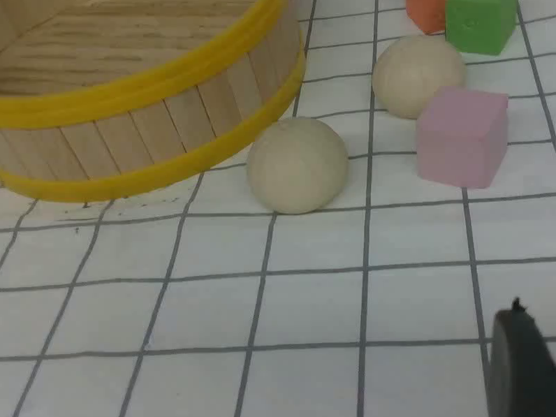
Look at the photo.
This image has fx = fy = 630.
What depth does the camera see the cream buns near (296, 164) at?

0.31 metres

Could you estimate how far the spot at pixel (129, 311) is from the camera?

0.31 metres

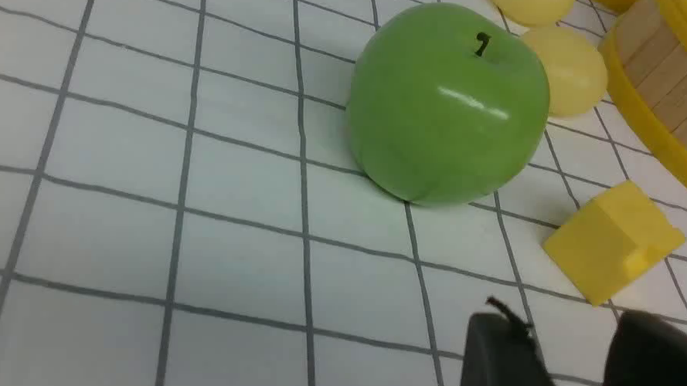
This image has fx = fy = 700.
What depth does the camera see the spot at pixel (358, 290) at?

0.26 metres

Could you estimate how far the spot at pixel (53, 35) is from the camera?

0.27 metres

